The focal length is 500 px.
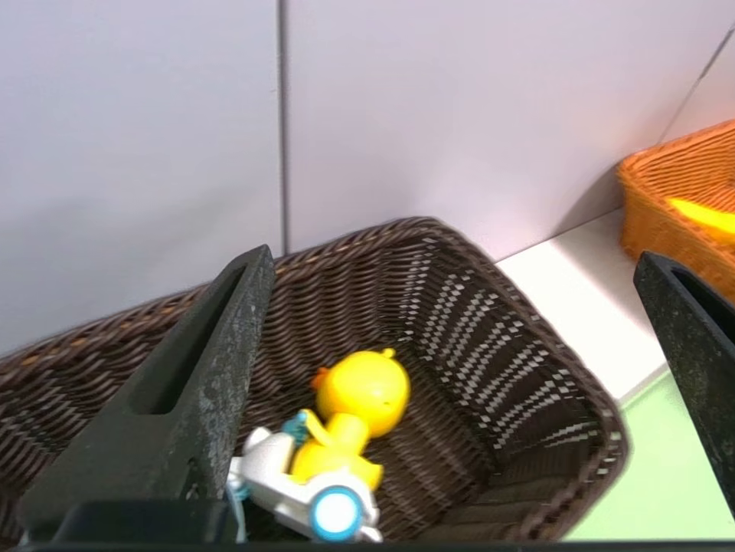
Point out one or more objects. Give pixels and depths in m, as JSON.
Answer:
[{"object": "dark basket", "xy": [537, 329], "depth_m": 0.281}]

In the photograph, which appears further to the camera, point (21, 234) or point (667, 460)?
point (667, 460)

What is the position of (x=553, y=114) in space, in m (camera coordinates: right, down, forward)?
(0.130, -0.113, 0.334)

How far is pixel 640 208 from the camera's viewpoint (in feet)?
1.42

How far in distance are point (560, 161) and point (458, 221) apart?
0.10 m

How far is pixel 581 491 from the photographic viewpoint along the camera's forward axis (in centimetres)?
22.9

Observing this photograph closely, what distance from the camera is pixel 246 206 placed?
9.85 inches

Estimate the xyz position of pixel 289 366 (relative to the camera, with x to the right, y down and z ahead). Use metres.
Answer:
(-0.050, 0.059, 0.332)

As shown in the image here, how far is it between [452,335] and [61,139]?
0.795 feet

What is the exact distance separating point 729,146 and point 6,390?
0.69 meters

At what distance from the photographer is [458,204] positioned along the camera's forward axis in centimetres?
35.2

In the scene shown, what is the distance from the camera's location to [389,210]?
314 millimetres

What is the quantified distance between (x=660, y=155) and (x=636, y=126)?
63 mm

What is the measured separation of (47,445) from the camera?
264 millimetres

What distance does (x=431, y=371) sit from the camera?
0.36 metres

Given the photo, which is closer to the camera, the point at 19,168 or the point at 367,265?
the point at 19,168

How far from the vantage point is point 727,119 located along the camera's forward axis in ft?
1.71

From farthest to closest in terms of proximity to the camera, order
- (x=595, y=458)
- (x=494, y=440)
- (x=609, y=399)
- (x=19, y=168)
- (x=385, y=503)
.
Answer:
1. (x=494, y=440)
2. (x=385, y=503)
3. (x=609, y=399)
4. (x=595, y=458)
5. (x=19, y=168)
